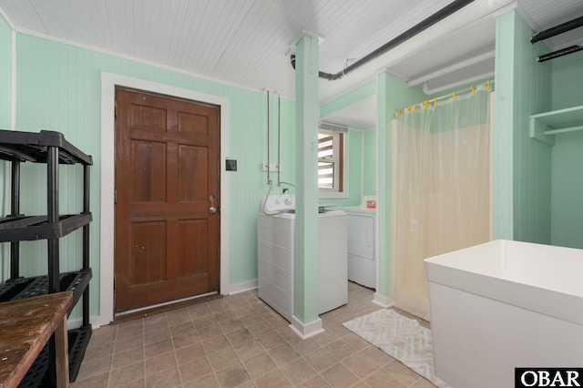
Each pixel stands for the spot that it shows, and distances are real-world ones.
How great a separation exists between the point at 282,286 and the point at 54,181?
1730 mm

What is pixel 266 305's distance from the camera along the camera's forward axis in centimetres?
240

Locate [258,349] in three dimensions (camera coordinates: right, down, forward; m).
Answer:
(-0.24, 1.12, 1.71)

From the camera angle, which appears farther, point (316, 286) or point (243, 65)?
point (243, 65)

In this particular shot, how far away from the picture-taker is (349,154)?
12.2 feet

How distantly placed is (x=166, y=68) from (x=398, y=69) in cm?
228

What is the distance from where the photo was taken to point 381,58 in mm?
2197

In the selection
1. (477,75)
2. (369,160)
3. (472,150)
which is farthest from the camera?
(369,160)

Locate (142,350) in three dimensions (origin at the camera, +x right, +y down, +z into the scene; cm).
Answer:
(-107, 112, 171)

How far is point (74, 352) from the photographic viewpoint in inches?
63.1

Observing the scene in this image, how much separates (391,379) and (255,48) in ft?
8.60

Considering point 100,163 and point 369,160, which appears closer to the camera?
point 100,163

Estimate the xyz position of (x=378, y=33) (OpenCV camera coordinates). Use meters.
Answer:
(0.68, -1.26, 1.86)

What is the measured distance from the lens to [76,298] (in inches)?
56.5

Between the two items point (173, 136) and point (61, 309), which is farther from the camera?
point (173, 136)

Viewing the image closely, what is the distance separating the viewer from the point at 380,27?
1.80 metres

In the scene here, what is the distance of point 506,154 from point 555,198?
0.81 m

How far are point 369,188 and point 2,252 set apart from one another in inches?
153

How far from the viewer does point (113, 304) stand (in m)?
2.09

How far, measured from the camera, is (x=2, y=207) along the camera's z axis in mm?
1656

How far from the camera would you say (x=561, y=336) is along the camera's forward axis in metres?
0.46

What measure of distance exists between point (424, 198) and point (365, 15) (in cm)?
153

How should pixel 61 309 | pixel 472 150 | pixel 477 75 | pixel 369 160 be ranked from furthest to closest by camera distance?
pixel 369 160, pixel 477 75, pixel 472 150, pixel 61 309
